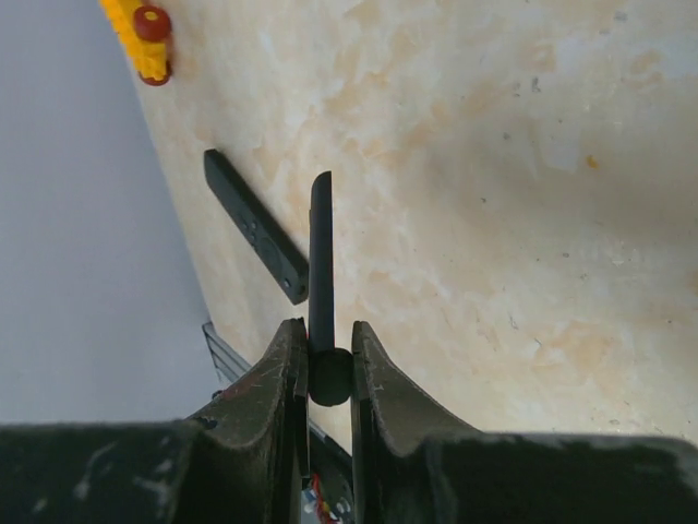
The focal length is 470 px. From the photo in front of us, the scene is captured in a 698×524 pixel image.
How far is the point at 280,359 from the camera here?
0.346 feet

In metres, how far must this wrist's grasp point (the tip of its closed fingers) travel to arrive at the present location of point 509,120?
0.089

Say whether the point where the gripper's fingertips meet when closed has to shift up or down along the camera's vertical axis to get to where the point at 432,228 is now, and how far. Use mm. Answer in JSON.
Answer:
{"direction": "up", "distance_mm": 36}

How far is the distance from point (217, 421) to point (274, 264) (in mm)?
272

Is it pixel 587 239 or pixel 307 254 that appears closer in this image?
pixel 587 239

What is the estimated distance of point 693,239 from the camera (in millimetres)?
121

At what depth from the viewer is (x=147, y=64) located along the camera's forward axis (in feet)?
1.274

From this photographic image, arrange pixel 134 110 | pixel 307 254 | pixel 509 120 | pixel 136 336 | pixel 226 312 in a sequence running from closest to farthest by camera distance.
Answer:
pixel 509 120 < pixel 307 254 < pixel 226 312 < pixel 134 110 < pixel 136 336

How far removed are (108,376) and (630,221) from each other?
68.3cm

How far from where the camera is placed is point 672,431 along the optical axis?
144 mm

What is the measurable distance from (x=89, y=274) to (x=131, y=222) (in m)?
0.087

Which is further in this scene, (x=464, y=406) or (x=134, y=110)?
(x=134, y=110)

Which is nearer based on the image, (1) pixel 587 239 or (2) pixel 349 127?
(1) pixel 587 239

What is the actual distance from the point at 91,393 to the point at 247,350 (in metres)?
0.263

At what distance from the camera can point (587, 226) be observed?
0.144 metres

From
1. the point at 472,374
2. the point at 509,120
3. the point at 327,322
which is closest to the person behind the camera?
the point at 327,322

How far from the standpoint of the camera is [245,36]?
0.928ft

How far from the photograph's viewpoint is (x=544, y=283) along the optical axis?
6.49 inches

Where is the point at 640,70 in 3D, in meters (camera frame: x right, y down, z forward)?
(0.073, -0.048, 0.117)

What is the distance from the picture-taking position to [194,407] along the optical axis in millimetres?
727

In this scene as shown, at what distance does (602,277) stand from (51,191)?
2.055 ft

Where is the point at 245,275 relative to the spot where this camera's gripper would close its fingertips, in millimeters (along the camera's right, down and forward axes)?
(-94, -8, 304)

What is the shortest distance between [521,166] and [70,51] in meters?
0.607

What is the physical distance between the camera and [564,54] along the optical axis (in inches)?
5.18

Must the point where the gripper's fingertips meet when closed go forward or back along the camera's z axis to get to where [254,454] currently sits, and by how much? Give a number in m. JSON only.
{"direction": "back", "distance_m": 0.102}

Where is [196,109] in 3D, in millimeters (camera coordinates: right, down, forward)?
(-130, -129, 399)

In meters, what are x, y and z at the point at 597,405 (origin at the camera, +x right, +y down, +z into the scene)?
(0.087, 0.050, 0.164)
